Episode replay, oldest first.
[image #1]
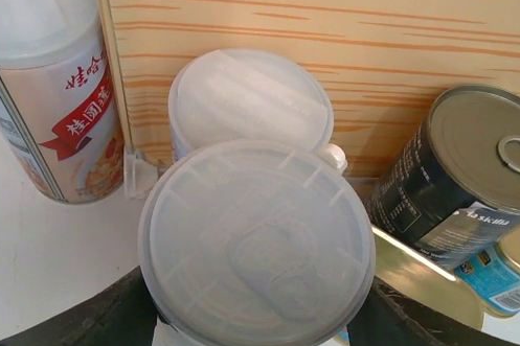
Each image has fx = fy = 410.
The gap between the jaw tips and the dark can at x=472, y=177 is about 11 cm.
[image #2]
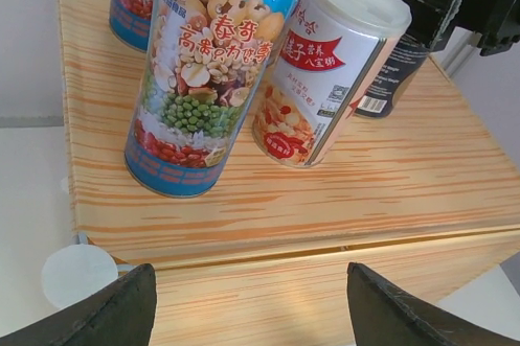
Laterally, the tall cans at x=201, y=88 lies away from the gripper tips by 2 cm left.
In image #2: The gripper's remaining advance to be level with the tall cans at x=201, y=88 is 9 cm.
